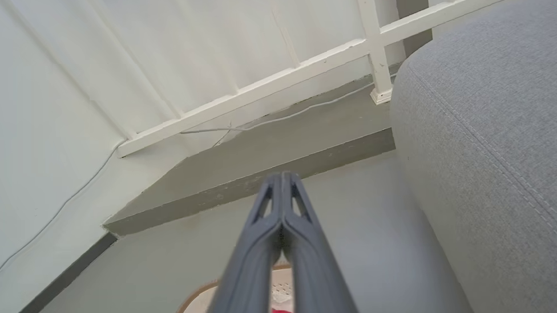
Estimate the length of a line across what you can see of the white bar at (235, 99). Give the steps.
Actual span ≈ 82.1 cm
Endpoints: (118, 148), (367, 44)
Apparent span = sqrt((367 - 118)^2 + (148 - 44)^2) = 270 px
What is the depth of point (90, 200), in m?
0.910
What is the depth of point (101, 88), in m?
0.852
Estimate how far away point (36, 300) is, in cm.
86.6
